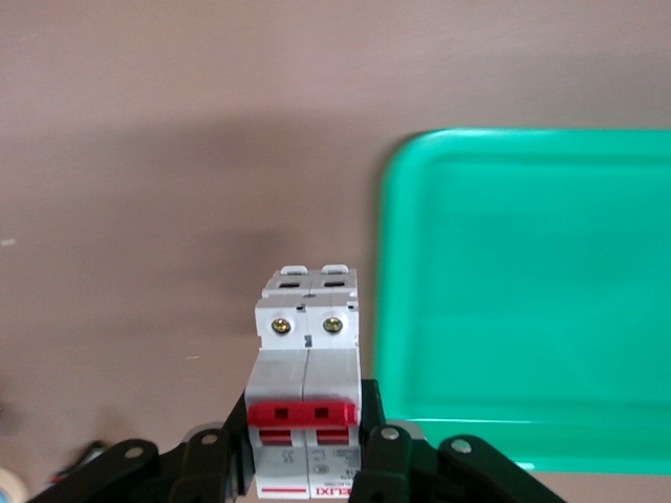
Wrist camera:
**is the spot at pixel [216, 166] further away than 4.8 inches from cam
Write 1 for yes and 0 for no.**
1

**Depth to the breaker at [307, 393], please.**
around 4.9 inches

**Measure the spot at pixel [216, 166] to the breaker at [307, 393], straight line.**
around 7.7 inches

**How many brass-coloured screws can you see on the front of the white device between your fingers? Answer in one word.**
Two

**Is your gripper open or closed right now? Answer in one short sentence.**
My gripper is closed around the white device.

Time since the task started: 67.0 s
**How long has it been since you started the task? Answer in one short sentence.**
It has been 67.0 seconds since the task started.

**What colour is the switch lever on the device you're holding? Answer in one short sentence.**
The switch lever is red.

